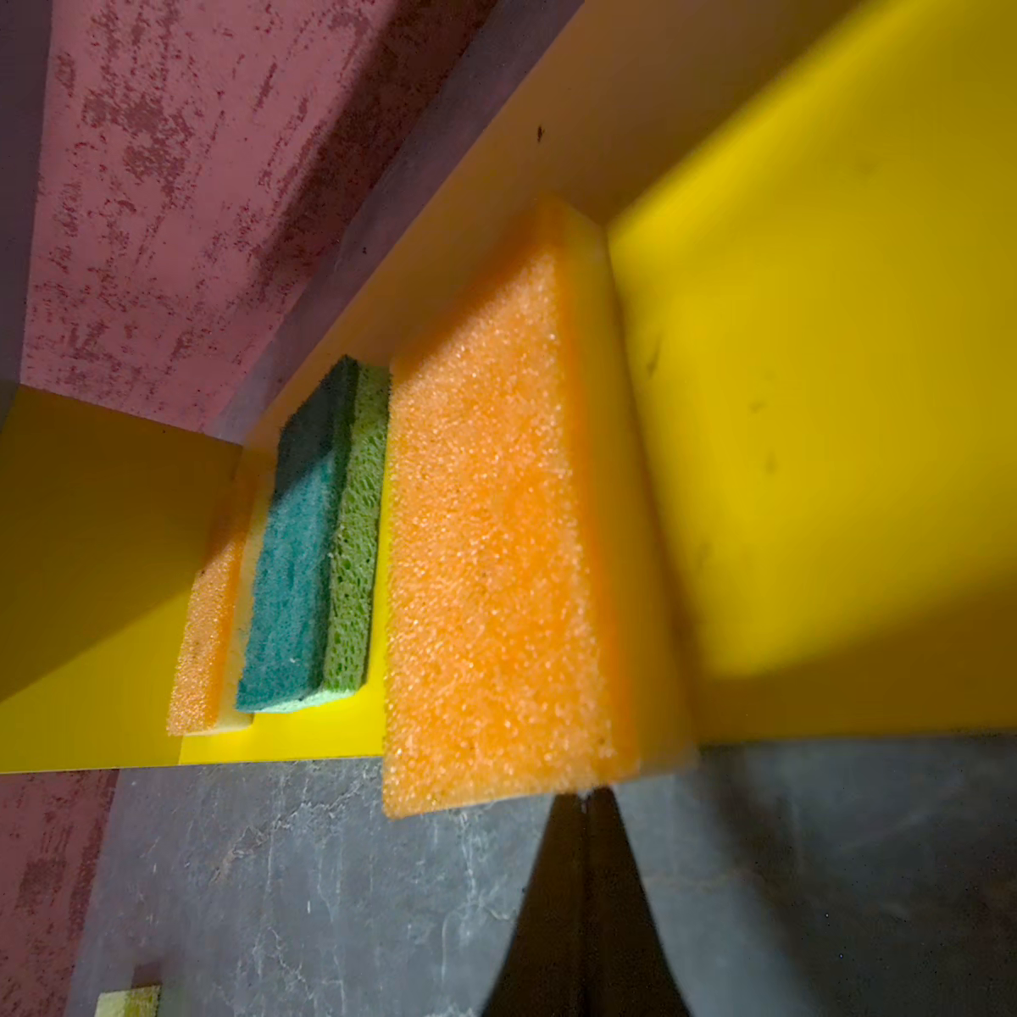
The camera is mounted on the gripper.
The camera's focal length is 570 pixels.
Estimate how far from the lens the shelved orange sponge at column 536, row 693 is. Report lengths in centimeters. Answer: 9.8 cm
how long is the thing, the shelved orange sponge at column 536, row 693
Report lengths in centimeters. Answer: 10.7 cm
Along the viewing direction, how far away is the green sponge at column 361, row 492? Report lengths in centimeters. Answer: 20.1 cm
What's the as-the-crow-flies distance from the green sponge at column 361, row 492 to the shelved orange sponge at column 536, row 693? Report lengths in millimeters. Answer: 127 mm
